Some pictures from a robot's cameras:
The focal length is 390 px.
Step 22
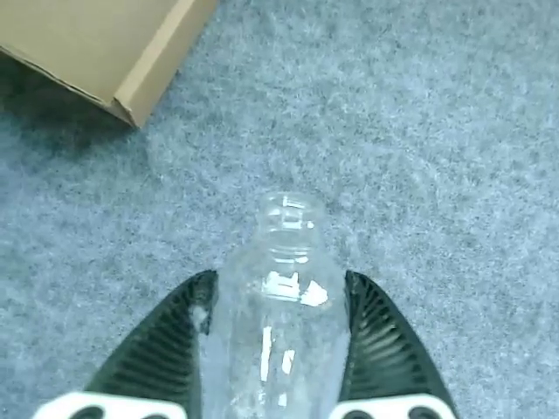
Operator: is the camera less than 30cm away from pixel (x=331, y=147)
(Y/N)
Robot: Y.
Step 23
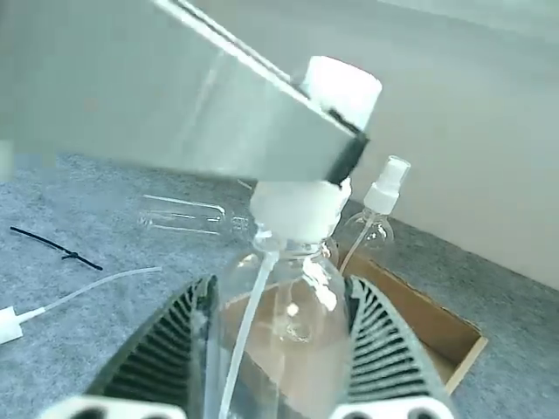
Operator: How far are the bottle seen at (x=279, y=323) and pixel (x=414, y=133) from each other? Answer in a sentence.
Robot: The segment joining the bottle seen at (x=279, y=323) and pixel (x=414, y=133) has a length of 41.2cm.
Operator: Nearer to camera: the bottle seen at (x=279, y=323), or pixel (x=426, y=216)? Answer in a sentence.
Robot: The nearer to the camera, of the bottle seen at (x=279, y=323) and pixel (x=426, y=216), is the bottle seen at (x=279, y=323).
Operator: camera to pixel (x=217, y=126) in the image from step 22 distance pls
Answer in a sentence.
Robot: Pixel (x=217, y=126) in the image from step 22 has a depth from the camera of 19.0cm.
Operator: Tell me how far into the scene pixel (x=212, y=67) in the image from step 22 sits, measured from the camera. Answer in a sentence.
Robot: Pixel (x=212, y=67) in the image from step 22 has a depth from the camera of 19.1cm.
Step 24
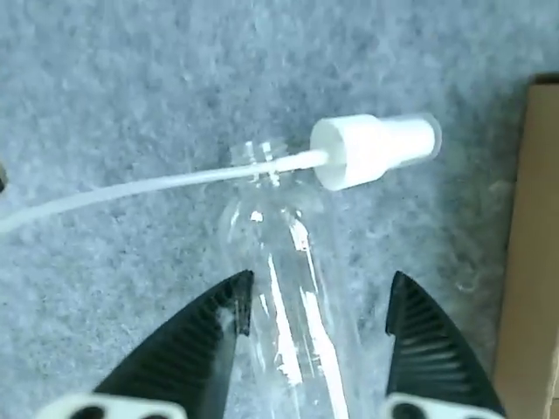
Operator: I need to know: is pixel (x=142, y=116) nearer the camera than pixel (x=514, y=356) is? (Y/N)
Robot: Y.
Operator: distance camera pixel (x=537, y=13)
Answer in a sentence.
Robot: From the viewpoint of this photo, pixel (x=537, y=13) is 13.5cm away.
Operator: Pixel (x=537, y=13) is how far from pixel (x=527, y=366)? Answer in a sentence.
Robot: A straight line from pixel (x=527, y=366) to pixel (x=537, y=13) would be 13.0cm long.
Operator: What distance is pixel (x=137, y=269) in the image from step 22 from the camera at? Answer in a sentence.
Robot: Pixel (x=137, y=269) in the image from step 22 lies at roughly 18.2cm from the camera.
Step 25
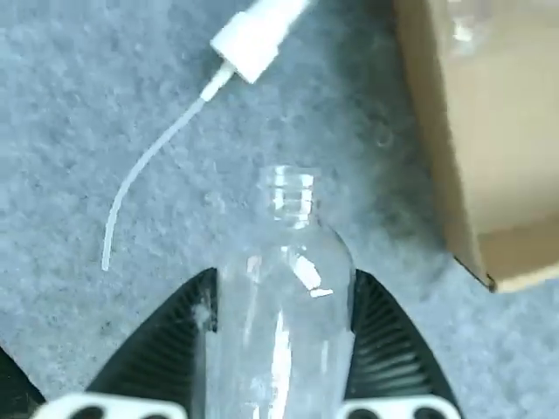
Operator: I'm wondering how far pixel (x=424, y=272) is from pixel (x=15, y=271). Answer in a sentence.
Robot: The segment joining pixel (x=15, y=271) and pixel (x=424, y=272) has a length of 20.1cm.
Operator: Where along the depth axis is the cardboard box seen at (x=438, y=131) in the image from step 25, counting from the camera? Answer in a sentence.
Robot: Seen from the camera, the cardboard box seen at (x=438, y=131) in the image from step 25 lies at a depth of 15.7cm.
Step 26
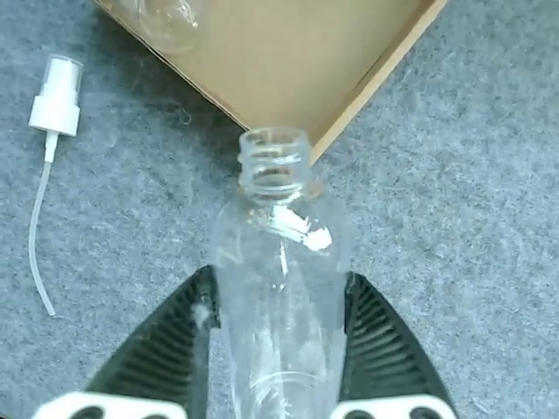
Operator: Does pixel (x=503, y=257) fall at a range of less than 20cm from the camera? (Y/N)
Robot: N.
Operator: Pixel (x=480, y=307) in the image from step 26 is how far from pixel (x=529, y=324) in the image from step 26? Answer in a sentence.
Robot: The distance separating pixel (x=529, y=324) in the image from step 26 and pixel (x=480, y=307) in the image from step 26 is roughly 3.5cm.
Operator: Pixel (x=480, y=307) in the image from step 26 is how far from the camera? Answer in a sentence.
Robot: Along the camera's viewing axis, pixel (x=480, y=307) in the image from step 26 is 25.3cm out.
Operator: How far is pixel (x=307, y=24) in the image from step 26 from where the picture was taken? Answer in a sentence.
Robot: Pixel (x=307, y=24) in the image from step 26 has a depth from the camera of 23.2cm.
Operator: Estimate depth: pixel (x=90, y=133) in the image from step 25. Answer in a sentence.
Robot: In camera coordinates, pixel (x=90, y=133) in the image from step 25 has a depth of 17.5cm.
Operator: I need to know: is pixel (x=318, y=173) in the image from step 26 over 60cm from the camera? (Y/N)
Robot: N.
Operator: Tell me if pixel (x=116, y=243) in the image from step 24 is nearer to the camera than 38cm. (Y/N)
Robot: Y.
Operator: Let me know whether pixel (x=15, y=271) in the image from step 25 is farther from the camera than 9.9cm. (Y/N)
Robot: Y.
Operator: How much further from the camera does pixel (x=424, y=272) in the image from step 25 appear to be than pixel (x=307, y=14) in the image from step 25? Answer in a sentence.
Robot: How much farther pixel (x=424, y=272) in the image from step 25 is than pixel (x=307, y=14) in the image from step 25 from the camera: 3.4cm.
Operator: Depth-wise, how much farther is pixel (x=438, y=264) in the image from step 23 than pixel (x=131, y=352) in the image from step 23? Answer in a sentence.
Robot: Behind pixel (x=131, y=352) in the image from step 23, at a greater camera distance, sits pixel (x=438, y=264) in the image from step 23, by 35.8cm.
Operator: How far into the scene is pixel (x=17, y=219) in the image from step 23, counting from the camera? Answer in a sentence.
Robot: In camera coordinates, pixel (x=17, y=219) in the image from step 23 has a depth of 38.8cm.
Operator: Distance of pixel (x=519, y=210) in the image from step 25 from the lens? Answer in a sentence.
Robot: From the lens, pixel (x=519, y=210) in the image from step 25 is about 19.0cm away.
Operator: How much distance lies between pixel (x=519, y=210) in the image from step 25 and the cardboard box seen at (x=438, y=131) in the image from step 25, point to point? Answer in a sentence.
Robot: As the crow flies, pixel (x=519, y=210) in the image from step 25 to the cardboard box seen at (x=438, y=131) in the image from step 25 is 6.9cm.
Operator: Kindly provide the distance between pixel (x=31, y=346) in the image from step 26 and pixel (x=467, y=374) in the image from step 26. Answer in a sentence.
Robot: From pixel (x=31, y=346) in the image from step 26 to pixel (x=467, y=374) in the image from step 26 it is 27.3cm.
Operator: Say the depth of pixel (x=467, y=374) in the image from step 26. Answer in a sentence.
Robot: Measured from the camera, pixel (x=467, y=374) in the image from step 26 is 25.6cm away.
